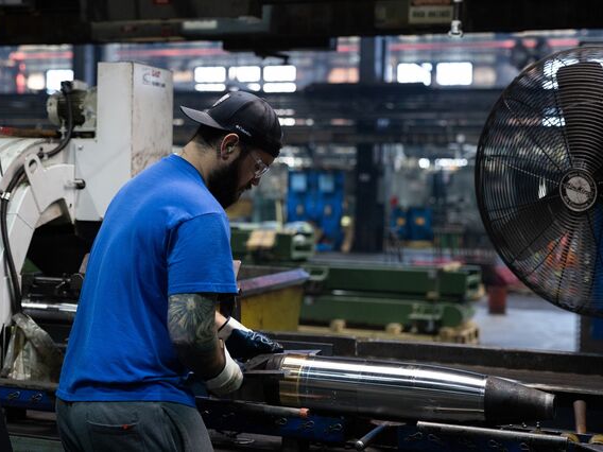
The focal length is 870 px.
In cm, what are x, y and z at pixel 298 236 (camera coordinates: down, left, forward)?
(10, 3, 860)

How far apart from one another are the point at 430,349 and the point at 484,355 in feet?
0.71

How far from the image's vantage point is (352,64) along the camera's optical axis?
61.8 feet

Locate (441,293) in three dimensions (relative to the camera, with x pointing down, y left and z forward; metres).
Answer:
(0.59, -1.21, 7.53)

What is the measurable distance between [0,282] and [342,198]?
13.8 m

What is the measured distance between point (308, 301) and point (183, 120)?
6.64 metres

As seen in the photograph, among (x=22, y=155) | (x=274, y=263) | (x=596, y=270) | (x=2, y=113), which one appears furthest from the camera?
(x=2, y=113)

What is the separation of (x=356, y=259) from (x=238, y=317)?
36.3 feet

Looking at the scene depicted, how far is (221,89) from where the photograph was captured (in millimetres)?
13845

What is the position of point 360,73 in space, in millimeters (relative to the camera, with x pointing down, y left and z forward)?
(-2576, -996, 14638)

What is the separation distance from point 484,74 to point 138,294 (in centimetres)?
1695

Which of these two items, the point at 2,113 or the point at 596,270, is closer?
the point at 596,270

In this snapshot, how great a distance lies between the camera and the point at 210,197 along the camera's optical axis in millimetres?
1774

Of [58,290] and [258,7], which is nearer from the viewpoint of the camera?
[58,290]

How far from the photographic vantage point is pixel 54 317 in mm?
3228

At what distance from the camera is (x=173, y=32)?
506cm

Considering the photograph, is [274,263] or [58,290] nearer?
[58,290]

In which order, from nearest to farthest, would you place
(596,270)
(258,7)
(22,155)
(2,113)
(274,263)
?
(596,270) < (22,155) < (258,7) < (274,263) < (2,113)

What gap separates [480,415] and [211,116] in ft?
3.44

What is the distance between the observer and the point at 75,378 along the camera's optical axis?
1781 millimetres

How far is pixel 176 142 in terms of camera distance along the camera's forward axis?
14.1 meters

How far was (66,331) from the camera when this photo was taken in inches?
141

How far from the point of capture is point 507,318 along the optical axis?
1001cm
